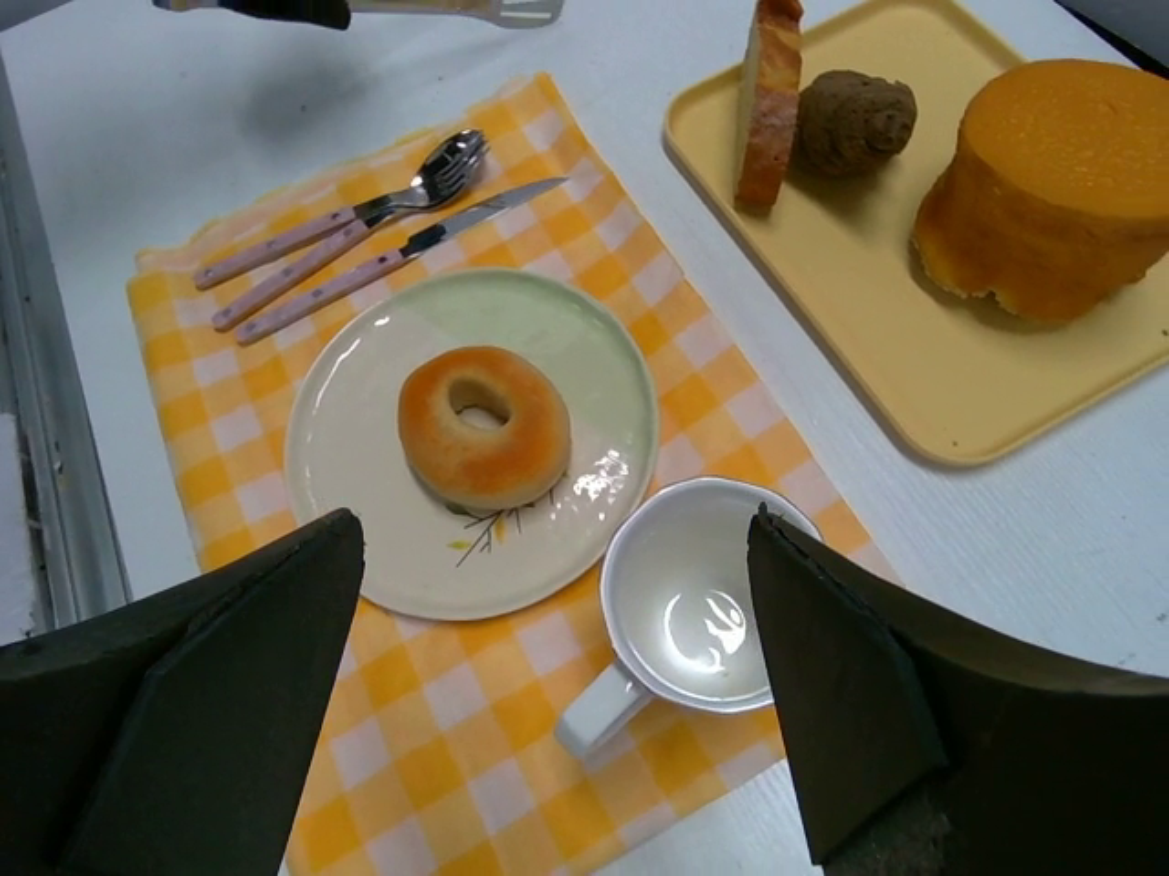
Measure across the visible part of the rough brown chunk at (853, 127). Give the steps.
Physical size: about 6.2 cm
Opposite edges: (843, 179), (864, 73)
Size in the image = sqrt((864 - 843)^2 + (179 - 73)^2) = 108 px
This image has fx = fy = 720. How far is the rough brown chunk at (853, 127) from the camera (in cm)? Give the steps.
Distance = focal length * physical size / size in the image = 720 * 6.2 / 108 = 41.3 cm
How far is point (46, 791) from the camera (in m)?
0.062
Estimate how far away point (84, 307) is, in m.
0.485
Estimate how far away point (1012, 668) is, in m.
0.071
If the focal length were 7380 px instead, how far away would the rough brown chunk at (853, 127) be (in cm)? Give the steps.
Distance = focal length * physical size / size in the image = 7380 * 6.2 / 108 = 423.7 cm
